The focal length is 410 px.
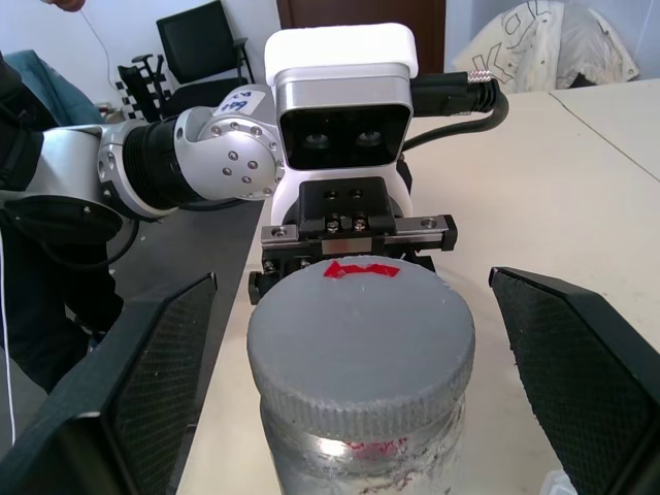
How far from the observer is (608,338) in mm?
64

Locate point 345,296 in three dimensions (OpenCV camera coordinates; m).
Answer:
(0.005, 0.011, 0.090)

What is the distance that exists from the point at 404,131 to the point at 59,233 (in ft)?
0.809

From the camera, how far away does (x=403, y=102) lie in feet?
0.383

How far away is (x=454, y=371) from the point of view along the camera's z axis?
72mm

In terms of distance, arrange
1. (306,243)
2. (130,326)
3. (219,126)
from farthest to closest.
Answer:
1. (219,126)
2. (306,243)
3. (130,326)

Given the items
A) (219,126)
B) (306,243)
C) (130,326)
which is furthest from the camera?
(219,126)

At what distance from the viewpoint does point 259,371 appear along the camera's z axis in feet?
0.255

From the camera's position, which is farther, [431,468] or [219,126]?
[219,126]

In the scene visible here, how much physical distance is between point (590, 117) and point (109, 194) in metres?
0.561

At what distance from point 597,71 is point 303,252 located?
117.6 centimetres

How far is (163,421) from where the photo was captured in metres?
0.069

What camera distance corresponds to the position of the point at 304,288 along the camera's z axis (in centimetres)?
9.3

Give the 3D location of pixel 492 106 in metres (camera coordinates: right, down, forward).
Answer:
(0.059, -0.048, 0.142)

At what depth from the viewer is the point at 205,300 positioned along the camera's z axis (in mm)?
88

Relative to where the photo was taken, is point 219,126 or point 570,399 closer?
point 570,399

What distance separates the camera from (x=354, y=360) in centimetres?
7.5

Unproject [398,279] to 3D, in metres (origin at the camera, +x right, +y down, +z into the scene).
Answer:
(0.017, 0.008, 0.093)

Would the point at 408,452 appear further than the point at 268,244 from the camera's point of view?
No

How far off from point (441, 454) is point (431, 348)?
2.5cm

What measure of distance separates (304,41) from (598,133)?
49.7cm

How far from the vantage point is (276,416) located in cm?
7.8

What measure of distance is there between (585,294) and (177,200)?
236mm
